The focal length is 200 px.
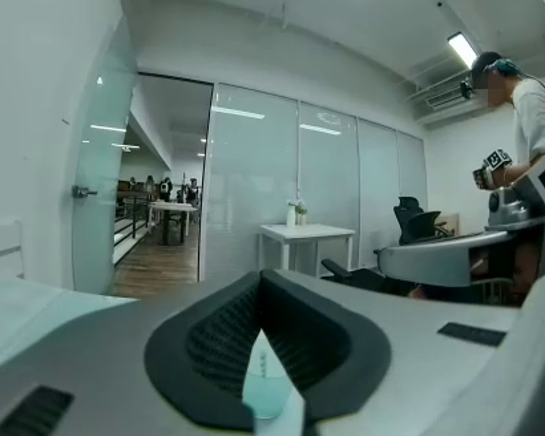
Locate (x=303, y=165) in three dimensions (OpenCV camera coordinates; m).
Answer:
(0.386, -0.631, 2.374)

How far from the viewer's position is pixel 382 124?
9.676 feet

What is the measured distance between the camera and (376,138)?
9.576 feet

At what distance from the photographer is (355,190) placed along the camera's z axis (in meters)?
2.79

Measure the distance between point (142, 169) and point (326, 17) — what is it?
156.27 inches

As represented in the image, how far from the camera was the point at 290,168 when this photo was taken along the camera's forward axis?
2.31 m

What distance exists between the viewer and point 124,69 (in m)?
1.18

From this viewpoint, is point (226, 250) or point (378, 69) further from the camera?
point (378, 69)

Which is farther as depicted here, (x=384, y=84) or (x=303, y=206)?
(x=384, y=84)

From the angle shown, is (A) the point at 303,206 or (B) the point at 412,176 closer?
(A) the point at 303,206

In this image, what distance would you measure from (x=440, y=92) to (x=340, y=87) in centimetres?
232.2

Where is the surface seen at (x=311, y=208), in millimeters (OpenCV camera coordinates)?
(485, -116, 2486)

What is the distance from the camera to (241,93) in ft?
6.42

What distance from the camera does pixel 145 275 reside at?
2.24 m

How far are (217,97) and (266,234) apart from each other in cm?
155.0

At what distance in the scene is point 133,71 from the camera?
1.37 meters

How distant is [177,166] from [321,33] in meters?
3.37
